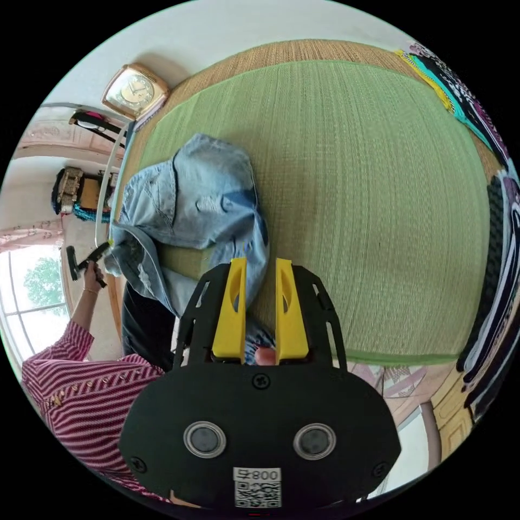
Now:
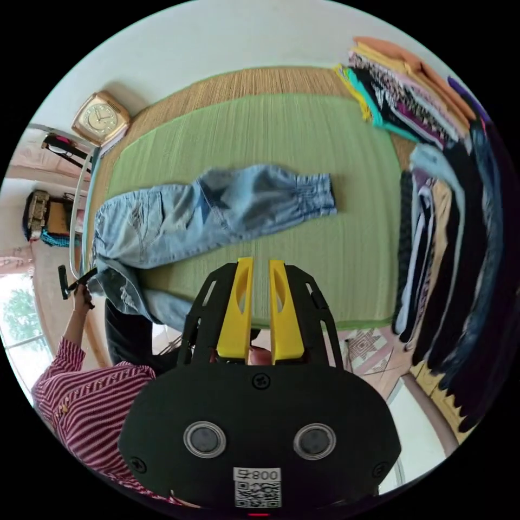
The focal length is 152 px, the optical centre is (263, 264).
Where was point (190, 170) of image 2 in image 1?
[243, 132]
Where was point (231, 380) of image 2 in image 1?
on the gripper
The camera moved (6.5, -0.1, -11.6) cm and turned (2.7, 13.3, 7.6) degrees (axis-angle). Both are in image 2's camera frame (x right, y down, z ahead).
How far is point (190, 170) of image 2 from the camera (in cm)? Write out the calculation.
Match in image 1: (243, 132)
Lens distortion: too large to triangulate
Estimated depth ≈ 38.5 cm
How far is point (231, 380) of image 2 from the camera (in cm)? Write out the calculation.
Match in image 1: it moves with the camera, so can't triangulate
Estimated depth ≈ 4.4 cm
